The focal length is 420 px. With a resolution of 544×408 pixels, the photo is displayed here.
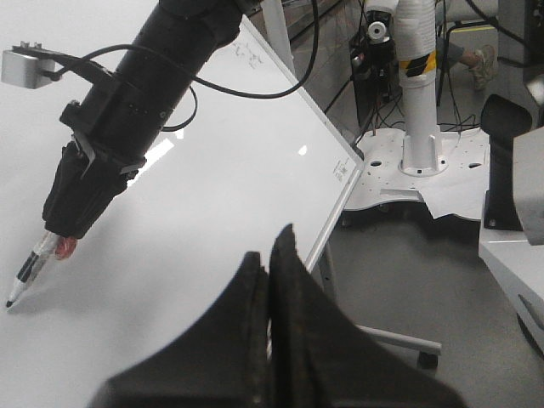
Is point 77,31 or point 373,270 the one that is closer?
point 77,31

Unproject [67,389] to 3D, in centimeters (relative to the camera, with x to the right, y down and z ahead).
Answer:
(-18.9, 18.8, 38.6)

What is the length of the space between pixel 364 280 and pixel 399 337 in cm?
37.1

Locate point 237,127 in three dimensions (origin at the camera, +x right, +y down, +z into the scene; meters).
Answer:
(-0.053, -0.086, 0.628)

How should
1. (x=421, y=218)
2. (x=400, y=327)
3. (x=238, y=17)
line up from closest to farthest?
1. (x=238, y=17)
2. (x=400, y=327)
3. (x=421, y=218)

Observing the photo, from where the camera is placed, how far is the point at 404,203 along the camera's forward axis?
196.8cm

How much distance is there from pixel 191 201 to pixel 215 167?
6.6cm

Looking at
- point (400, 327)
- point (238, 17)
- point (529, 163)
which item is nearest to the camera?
point (529, 163)

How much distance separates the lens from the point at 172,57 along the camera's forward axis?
1.073 feet

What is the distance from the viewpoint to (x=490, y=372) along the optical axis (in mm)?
1215

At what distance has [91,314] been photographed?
423 millimetres

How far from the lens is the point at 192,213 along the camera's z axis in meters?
0.530

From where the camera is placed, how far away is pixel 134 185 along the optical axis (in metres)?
0.501

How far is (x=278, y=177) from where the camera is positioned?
0.648m

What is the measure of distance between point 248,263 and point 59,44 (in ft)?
1.625

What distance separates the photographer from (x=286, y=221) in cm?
63.2

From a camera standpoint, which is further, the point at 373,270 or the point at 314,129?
the point at 373,270

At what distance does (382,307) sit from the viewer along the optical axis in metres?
1.488

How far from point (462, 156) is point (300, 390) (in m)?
2.100

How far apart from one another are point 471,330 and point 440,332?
0.307 ft

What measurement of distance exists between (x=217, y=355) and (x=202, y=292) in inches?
17.79

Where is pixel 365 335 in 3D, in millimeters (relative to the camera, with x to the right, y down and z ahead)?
(17, 28, 79)

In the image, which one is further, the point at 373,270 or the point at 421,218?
the point at 421,218
